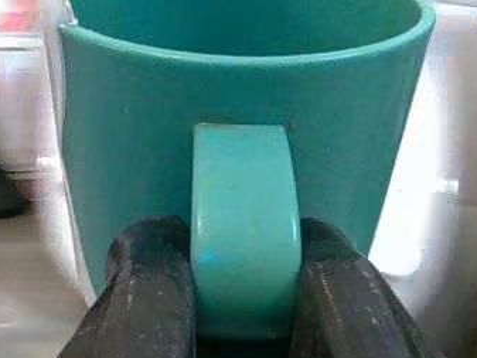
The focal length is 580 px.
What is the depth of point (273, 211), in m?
0.08
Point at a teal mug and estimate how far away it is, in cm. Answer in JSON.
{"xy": [239, 88], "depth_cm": 8.9}
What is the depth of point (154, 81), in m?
0.09
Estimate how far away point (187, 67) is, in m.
0.09
